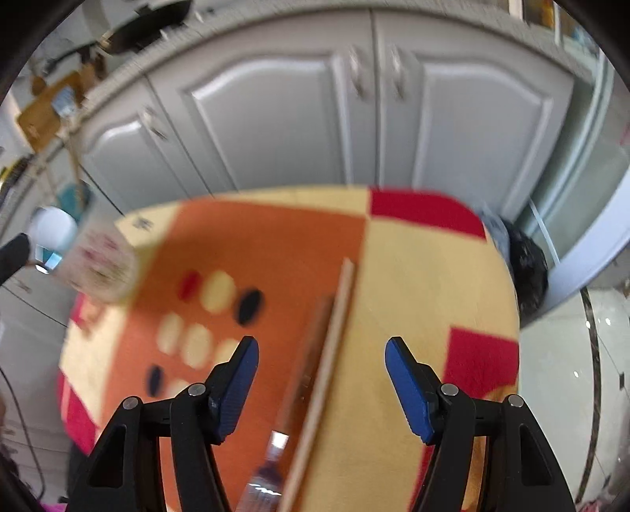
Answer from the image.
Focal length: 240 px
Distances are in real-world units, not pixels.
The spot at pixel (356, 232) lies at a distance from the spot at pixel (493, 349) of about 6.5 inches.
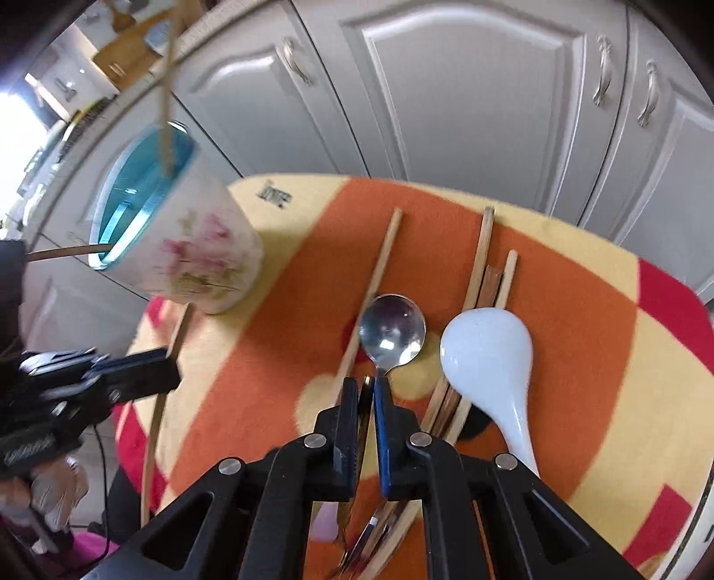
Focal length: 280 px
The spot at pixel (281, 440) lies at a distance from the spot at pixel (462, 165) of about 19.1 inches.
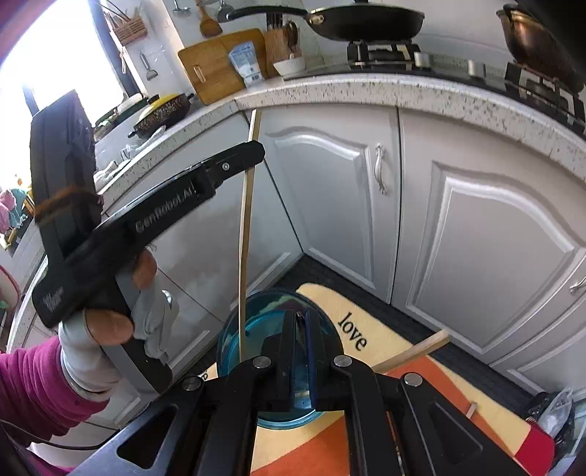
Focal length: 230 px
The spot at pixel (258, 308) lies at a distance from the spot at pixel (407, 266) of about 18.1 inches.
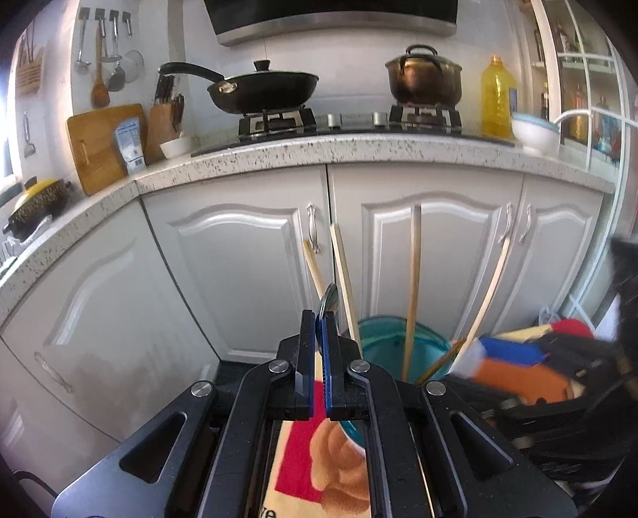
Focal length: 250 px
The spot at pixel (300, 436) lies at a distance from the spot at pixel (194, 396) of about 9.5 inches.
